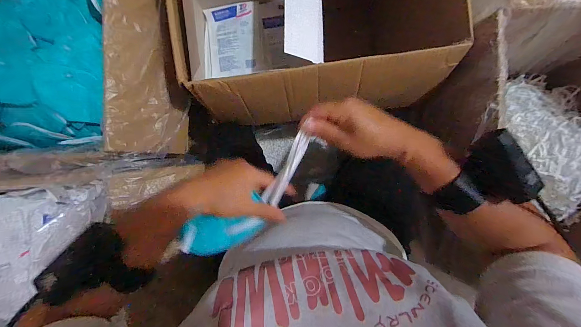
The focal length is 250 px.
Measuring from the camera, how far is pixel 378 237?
0.398 meters

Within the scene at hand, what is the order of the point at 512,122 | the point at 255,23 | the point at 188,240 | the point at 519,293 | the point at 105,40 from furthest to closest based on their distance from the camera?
the point at 512,122, the point at 255,23, the point at 105,40, the point at 188,240, the point at 519,293

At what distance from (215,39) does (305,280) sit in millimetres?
570

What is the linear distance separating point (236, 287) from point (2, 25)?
2.480 feet

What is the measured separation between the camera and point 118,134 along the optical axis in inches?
19.86

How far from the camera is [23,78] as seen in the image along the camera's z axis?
0.476m

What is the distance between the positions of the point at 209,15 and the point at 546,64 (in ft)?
3.027

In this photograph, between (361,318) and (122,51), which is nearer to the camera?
(361,318)

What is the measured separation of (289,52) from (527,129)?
66.8cm

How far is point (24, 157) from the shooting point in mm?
513

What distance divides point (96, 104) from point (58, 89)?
0.211 ft

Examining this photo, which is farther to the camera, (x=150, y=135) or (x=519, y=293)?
(x=150, y=135)

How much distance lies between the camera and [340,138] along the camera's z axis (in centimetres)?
30.0

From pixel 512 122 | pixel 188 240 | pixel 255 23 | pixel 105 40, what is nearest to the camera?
pixel 188 240

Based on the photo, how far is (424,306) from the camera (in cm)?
21.8

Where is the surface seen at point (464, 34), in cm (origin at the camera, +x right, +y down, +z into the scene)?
(32.8, -24.1, 47.8)

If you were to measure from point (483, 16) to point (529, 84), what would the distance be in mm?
459

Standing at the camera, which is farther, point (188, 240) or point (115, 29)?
point (115, 29)

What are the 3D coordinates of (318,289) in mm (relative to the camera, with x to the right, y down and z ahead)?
(29, 129, 261)

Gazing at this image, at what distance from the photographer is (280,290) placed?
263 mm

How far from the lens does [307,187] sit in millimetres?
1039

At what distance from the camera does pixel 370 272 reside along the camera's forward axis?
0.863 feet

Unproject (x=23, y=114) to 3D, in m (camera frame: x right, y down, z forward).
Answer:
(-0.526, -0.095, 0.500)
